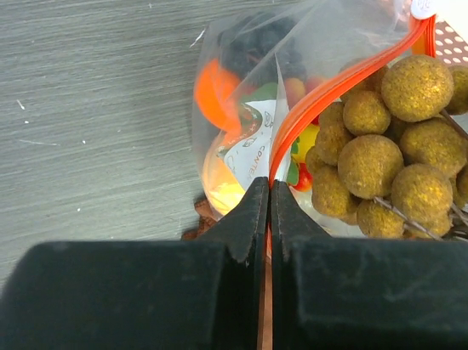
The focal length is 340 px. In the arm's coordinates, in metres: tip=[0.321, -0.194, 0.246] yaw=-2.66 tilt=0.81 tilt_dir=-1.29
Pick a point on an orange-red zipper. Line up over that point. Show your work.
Orange-red zipper: pixel (328, 93)
Going straight down, the gripper lands at: (227, 144)
Gap right in the image ~ 0.019 m
Gap up in the image ~ 0.039 m
Image right, in the arm's axes = (cos(yaw), sin(yaw)) = (cos(-2.66), sin(-2.66)) = (-0.886, -0.463)
Image up, in the arm's axes = (-sin(yaw), cos(yaw)) = (0.463, -0.886)
Move = gap right * image right + gap up * image up = 0.019 * (-0.886, -0.463) + 0.039 * (0.463, -0.886) = (0.001, -0.043) m
Target = tip + move = (0.321, -0.194) + (0.001, -0.043) = (0.322, -0.237) m
Distance to move = sqrt(0.001**2 + (-0.043)**2) = 0.043 m
Lined up before moving (within 0.02 m)? 0.043 >= 0.02, so no
